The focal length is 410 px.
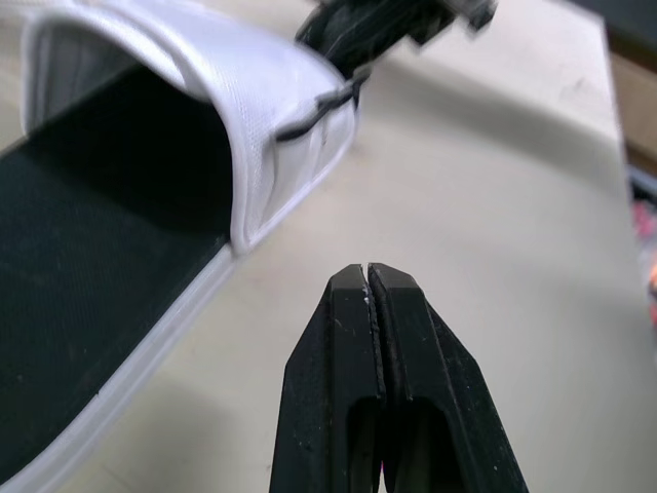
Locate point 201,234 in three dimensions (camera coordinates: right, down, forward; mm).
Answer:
(-40, -4, 127)

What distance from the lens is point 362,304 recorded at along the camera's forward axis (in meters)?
0.073

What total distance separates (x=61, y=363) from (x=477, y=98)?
0.308 meters

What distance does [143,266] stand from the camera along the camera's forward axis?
0.392 feet

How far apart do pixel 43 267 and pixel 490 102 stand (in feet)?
1.003

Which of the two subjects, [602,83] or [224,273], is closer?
[224,273]

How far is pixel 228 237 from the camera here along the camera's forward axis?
0.128 metres

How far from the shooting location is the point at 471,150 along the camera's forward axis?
0.847 ft

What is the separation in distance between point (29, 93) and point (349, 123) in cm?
11.3

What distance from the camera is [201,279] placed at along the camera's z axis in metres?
0.122

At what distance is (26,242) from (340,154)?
0.116 meters

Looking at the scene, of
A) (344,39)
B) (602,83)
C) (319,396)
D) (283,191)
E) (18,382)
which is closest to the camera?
(319,396)

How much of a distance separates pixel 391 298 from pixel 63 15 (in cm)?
11.7

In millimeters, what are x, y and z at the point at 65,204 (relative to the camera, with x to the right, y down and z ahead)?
(-82, -13, 125)

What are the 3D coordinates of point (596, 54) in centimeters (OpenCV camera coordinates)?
(30.9, -22.0, 45.7)

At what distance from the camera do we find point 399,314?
69mm

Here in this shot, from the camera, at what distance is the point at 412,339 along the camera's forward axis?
0.215ft

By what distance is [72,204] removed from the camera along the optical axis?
125 mm

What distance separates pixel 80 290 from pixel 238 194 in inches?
2.06

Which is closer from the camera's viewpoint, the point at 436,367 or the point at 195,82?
the point at 436,367

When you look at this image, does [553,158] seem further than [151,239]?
Yes

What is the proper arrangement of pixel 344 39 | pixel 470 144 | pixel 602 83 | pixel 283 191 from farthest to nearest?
pixel 602 83
pixel 470 144
pixel 344 39
pixel 283 191

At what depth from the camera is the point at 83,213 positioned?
125 millimetres
